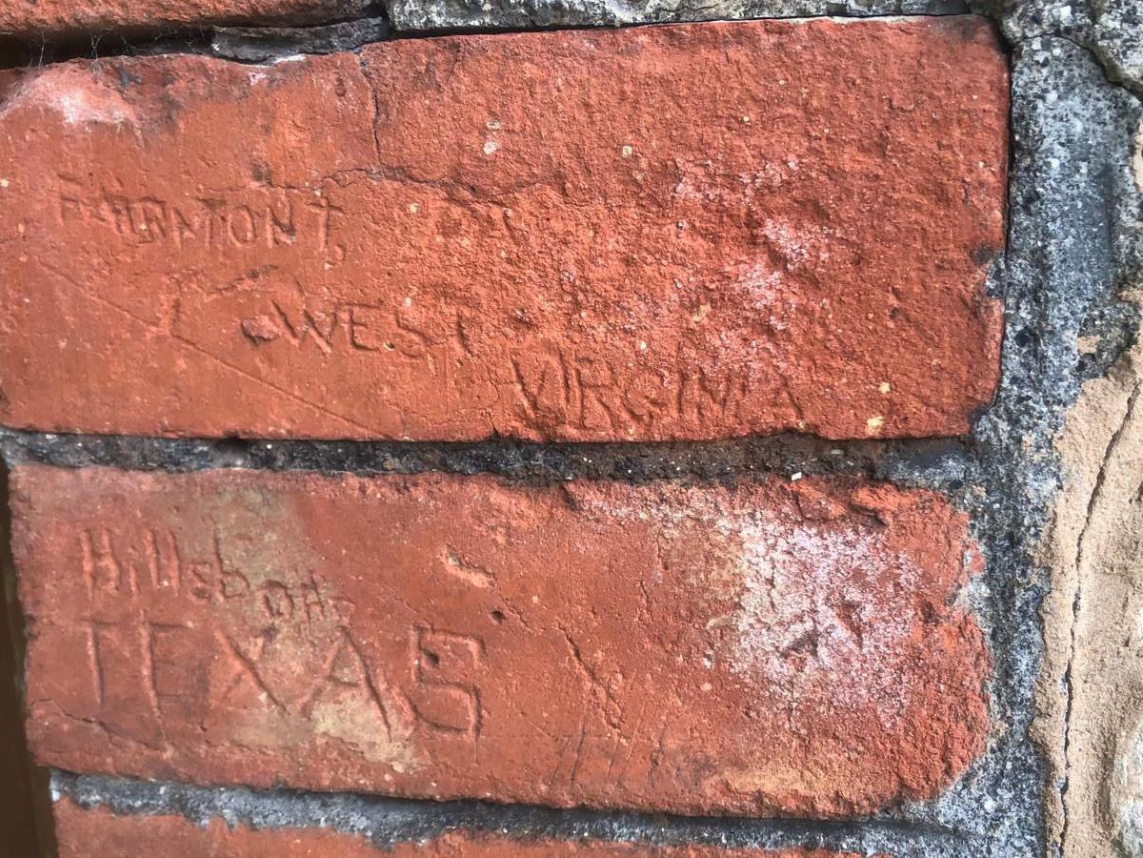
Query: depth of the word 'fairmont' @ <210, 218>
Report lengths in cm.
Result: 22.2 centimeters
Query: The red brick @ <501, 233> — depth (cm)?
Result: 21.4 centimeters
Query: Need depth of pixel <709, 151> from the camera. Report lengths in cm.
Result: 20.6 centimeters
